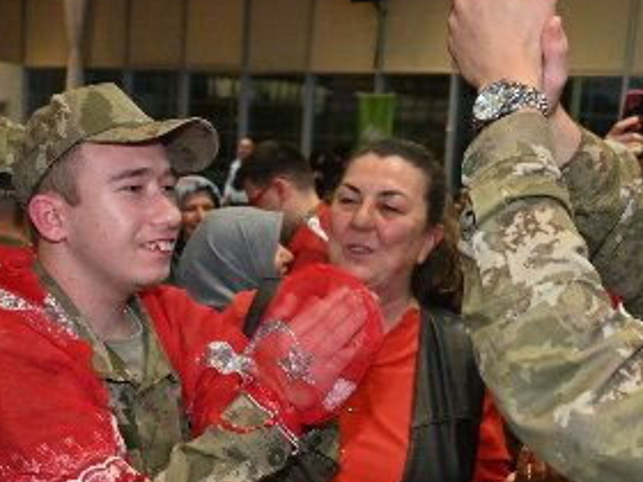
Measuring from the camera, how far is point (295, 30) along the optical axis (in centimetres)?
1234

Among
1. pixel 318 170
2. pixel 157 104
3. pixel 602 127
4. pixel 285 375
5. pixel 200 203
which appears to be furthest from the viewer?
pixel 157 104

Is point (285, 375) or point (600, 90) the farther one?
point (600, 90)

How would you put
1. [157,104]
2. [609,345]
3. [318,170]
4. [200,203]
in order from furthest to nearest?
[157,104] → [318,170] → [200,203] → [609,345]

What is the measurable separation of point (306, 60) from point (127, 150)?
10.7 metres

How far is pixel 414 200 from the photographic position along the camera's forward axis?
2.44 meters

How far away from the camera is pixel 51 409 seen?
55.9 inches

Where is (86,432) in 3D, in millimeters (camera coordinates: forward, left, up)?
(1406, 350, -284)

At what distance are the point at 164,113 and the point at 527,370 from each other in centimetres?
1240

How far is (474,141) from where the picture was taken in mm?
1214

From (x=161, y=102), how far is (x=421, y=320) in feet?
37.5

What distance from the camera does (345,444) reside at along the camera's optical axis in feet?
7.08

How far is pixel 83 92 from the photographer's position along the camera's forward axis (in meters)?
1.82

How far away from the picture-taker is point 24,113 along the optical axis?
13225mm

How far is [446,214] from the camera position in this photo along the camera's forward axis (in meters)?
2.70

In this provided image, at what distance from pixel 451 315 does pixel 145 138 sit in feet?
3.25

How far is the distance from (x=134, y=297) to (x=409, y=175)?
32.9 inches

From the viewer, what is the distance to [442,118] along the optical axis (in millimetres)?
11741

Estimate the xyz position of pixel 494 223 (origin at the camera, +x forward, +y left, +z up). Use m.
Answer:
(1.10, -0.19, 0.02)

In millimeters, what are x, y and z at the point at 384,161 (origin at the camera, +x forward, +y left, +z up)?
(2510, -153, 192)

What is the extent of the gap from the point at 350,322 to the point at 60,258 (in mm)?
555

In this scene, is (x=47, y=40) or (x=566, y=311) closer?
(x=566, y=311)

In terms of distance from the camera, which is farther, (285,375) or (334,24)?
(334,24)
